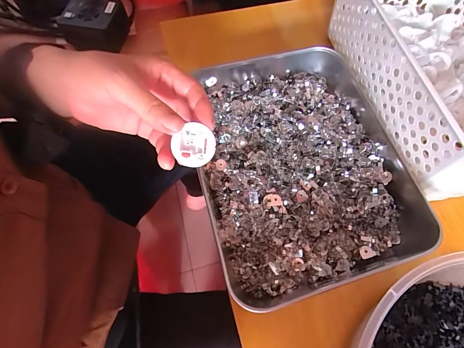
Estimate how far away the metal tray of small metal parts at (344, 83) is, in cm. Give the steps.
Opposite edges: (256, 57), (340, 286)
Physical size ≈ 26.0 cm
Size in pixels = √((340 − 256)² + (286 − 57)²) = 244 px
Focal length ≈ 280 px
Depth = focal length × physical size / size in pixels = 280 × 26.0 / 244 = 29.8 cm
